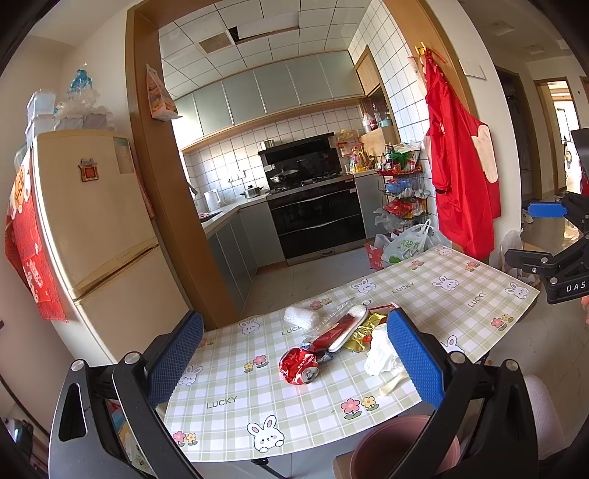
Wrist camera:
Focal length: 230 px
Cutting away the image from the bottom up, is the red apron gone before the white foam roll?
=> no
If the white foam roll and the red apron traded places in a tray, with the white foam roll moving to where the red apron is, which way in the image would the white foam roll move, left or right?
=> right
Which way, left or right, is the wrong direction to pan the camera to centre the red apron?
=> left
